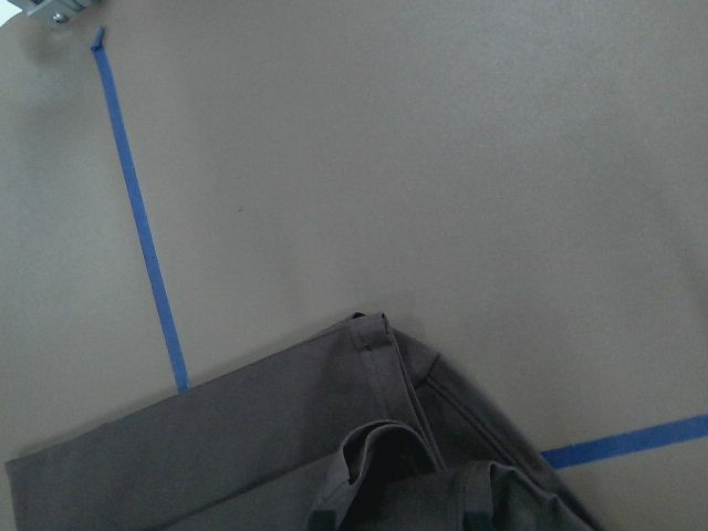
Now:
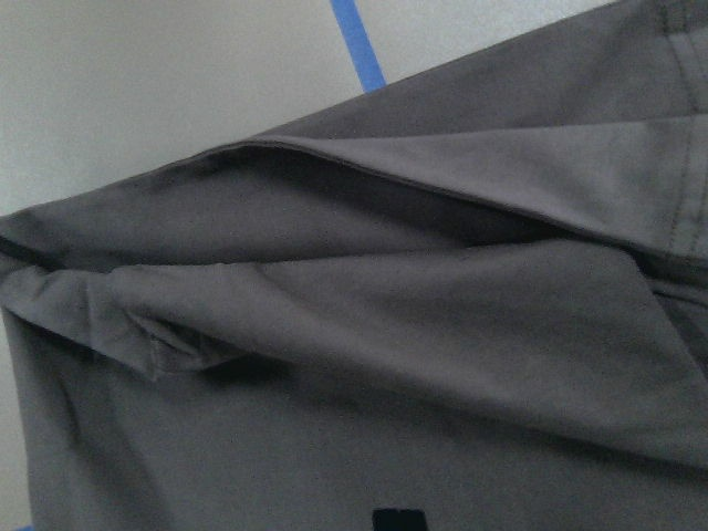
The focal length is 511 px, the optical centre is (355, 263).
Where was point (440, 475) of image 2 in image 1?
out of view
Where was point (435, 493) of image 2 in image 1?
out of view
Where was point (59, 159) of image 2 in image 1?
out of view
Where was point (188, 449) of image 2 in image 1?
out of view
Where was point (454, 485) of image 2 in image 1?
out of view
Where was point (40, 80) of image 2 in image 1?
out of view
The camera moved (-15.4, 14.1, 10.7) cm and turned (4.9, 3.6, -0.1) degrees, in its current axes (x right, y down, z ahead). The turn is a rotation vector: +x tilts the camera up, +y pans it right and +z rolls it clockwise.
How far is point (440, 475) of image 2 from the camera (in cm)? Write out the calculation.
Match in image 1: out of view, so can't triangulate
Depth by eye ~ 18.9 cm
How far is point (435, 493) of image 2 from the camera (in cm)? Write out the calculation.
Match in image 1: out of view, so can't triangulate
Depth by eye ~ 18.9 cm
